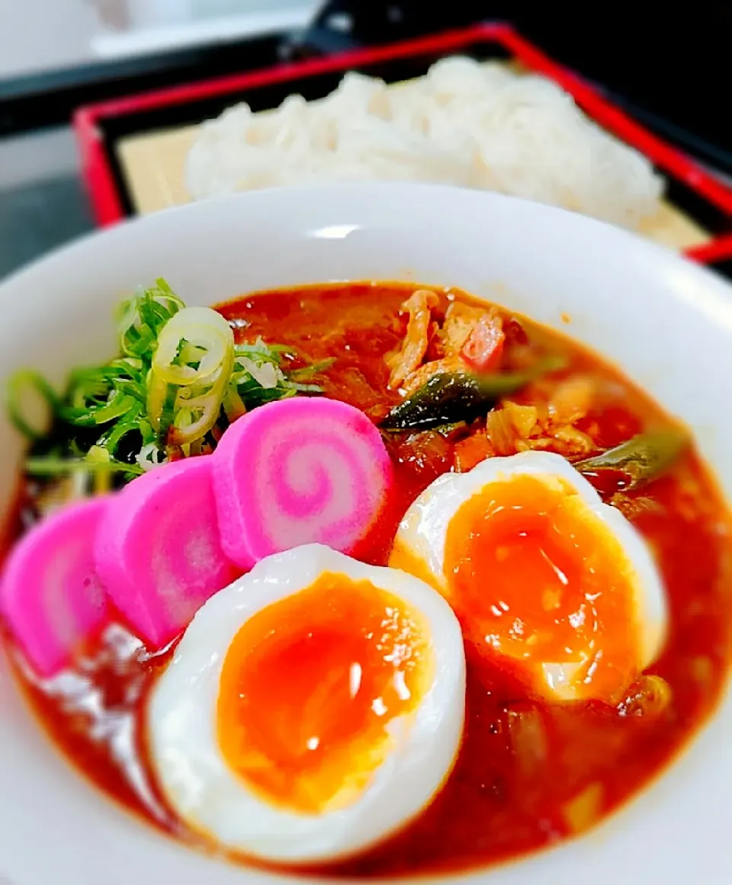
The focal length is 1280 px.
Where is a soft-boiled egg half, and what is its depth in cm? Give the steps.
Position in the image: (309, 707)
Edges: (182, 815), (440, 598)
Size in the image = √((440 − 182)² + (815 − 598)²) = 337 px
Actual size ≈ 5.4 cm
Depth = focal length × actual size ÷ size in the image = 1280 × 5.4 ÷ 337 = 20.5 cm
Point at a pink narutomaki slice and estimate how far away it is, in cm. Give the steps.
Position in the image: (164, 549)
Edges: (149, 647), (176, 461)
Size in the image = √((176 − 149)² + (647 − 461)²) = 188 px
Actual size ≈ 3.1 cm
Depth = focal length × actual size ÷ size in the image = 1280 × 3.1 ÷ 188 = 21.1 cm
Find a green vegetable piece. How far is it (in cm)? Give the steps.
Position in the image: (460, 396)
Edges: (381, 423), (564, 363)
Size in the image = √((564 − 381)² + (423 − 363)²) = 193 px
Actual size ≈ 3.9 cm
Depth = focal length × actual size ÷ size in the image = 1280 × 3.9 ÷ 193 = 25.9 cm
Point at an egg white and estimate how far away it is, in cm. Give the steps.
Position in the image: (229, 791)
Edges: (155, 767), (463, 671)
Size in the image = √((463 − 155)² + (767 − 671)²) = 323 px
Actual size ≈ 5.1 cm
Depth = focal length × actual size ÷ size in the image = 1280 × 5.1 ÷ 323 = 20.2 cm
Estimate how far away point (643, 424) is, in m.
0.268
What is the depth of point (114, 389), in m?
0.233
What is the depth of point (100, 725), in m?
0.204
